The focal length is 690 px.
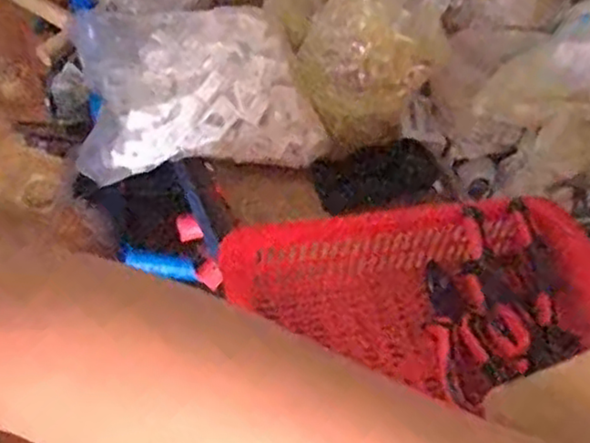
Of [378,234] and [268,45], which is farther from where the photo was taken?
[268,45]

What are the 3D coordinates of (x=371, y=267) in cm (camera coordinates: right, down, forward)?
(6.1, 3.7, 55.7)

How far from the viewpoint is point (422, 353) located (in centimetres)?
54.0

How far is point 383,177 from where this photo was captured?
0.653m

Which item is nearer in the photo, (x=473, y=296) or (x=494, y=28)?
(x=473, y=296)

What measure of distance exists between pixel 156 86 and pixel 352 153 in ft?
0.642

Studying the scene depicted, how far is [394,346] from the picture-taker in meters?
0.546

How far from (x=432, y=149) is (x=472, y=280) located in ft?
0.507

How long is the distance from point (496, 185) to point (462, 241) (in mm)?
68

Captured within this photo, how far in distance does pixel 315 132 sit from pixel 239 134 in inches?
2.79

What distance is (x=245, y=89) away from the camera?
585 millimetres

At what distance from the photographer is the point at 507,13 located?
25.35 inches

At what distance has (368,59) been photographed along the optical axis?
59.2cm

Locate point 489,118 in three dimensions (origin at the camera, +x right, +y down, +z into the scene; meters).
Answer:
(0.174, -0.092, 0.634)

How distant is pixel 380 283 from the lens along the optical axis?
569mm

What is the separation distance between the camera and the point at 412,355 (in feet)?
1.775

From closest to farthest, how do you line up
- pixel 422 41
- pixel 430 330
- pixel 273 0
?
1. pixel 430 330
2. pixel 422 41
3. pixel 273 0

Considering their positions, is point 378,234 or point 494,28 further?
point 494,28

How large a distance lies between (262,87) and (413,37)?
5.22 inches

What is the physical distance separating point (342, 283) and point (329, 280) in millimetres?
13

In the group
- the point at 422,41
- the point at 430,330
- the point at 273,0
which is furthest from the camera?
the point at 273,0

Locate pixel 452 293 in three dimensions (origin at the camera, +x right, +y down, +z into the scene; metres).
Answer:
(0.127, 0.058, 0.568)

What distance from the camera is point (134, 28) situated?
2.165 feet
